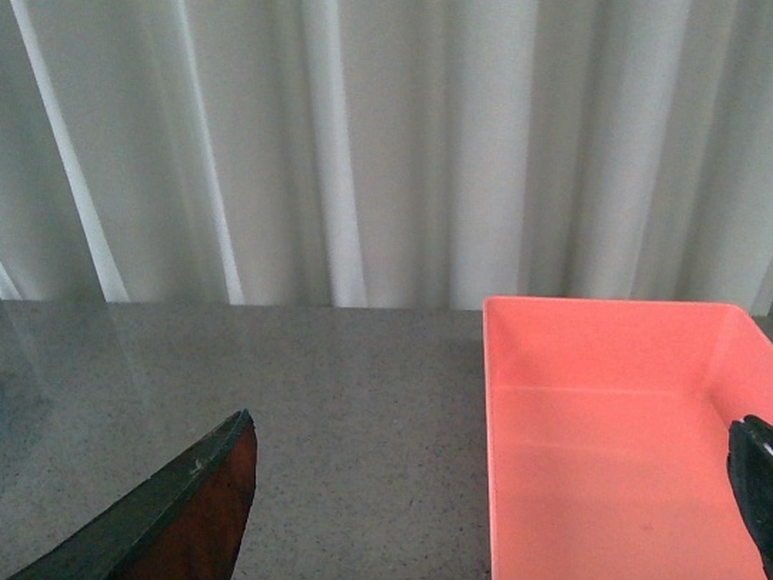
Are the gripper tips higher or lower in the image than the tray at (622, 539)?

higher

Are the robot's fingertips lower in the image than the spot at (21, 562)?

no

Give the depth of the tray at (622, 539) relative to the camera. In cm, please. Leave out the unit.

42.9

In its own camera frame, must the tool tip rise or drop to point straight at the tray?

down

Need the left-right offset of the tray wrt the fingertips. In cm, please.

13.2 right

